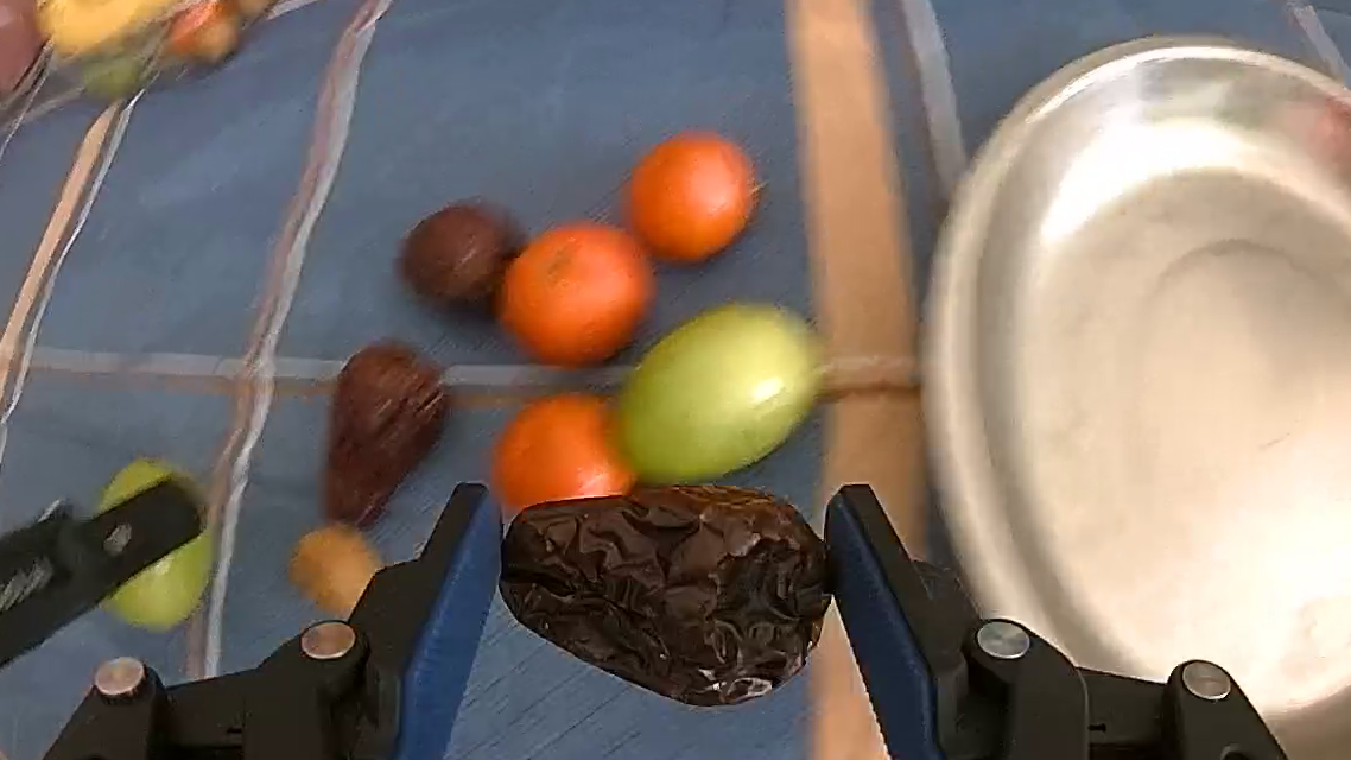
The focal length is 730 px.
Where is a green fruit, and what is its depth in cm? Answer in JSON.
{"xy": [729, 385], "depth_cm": 16.1}
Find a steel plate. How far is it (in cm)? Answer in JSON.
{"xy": [1237, 390], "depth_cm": 15.7}
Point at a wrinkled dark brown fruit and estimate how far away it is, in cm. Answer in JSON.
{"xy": [696, 594], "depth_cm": 9.7}
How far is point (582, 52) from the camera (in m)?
0.260
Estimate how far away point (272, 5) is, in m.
0.348
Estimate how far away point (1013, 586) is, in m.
0.127
